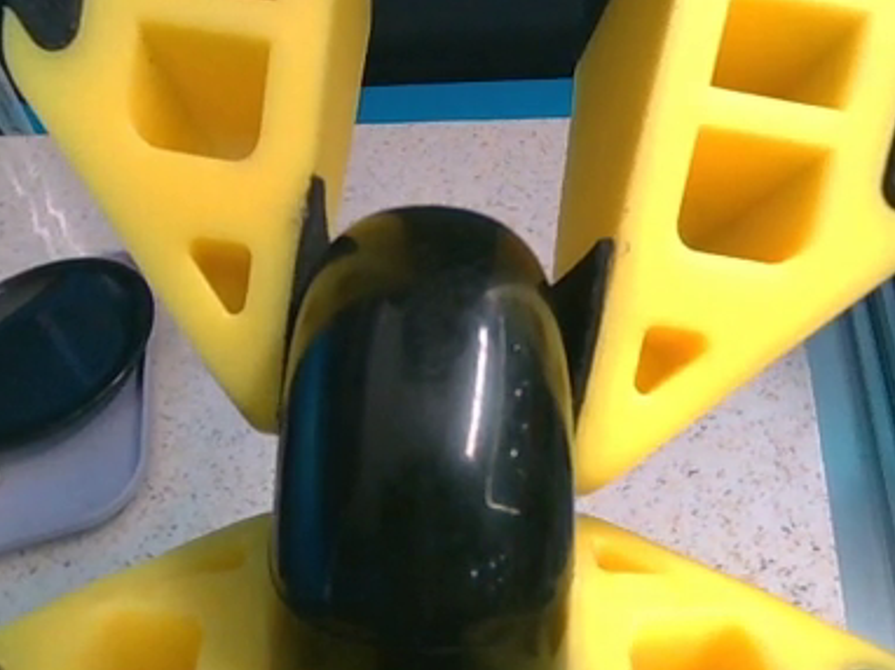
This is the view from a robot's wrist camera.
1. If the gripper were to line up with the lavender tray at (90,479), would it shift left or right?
left
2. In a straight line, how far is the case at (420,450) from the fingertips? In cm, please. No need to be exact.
4 cm
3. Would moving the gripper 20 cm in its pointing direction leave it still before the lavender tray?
yes
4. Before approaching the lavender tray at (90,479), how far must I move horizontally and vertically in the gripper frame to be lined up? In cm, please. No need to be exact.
left: 18 cm, then down: 26 cm
